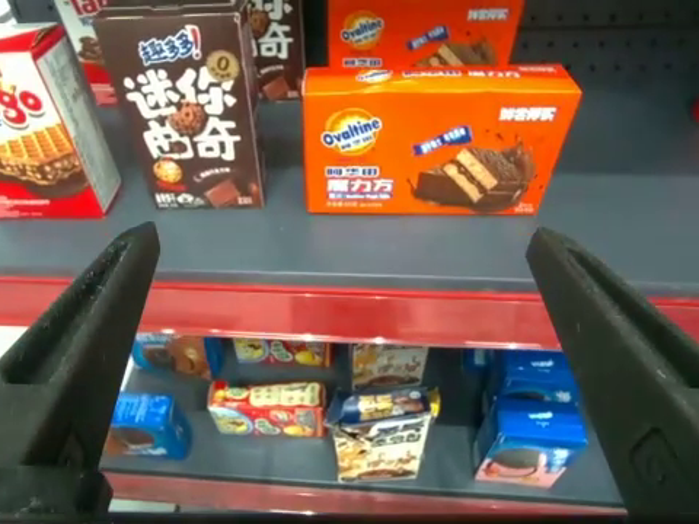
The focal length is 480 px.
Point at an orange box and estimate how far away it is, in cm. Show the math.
Position in the image: (433, 140)
Opposite edges: (305, 140), (562, 140)
Size in the image = 562 − 305 = 257 px
Actual size ≈ 16.9 cm
Depth = focal length × actual size / size in the image = 480 × 16.9 / 257 = 31.6 cm
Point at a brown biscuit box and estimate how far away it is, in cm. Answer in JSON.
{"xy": [178, 50], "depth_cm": 28.6}
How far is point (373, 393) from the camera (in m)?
0.54
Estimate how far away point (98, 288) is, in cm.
9.9
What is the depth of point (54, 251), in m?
0.36
